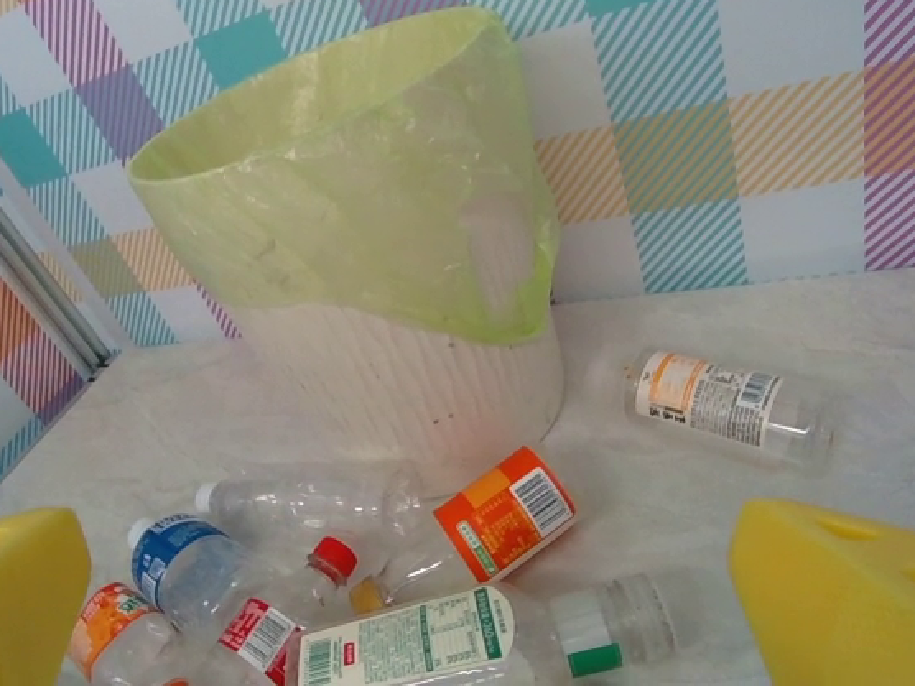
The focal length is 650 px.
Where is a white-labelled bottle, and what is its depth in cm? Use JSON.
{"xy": [489, 632], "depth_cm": 32.9}
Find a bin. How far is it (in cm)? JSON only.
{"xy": [357, 199], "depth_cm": 33.6}
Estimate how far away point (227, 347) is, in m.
0.81
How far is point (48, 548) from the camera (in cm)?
8.5
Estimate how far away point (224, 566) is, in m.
0.47
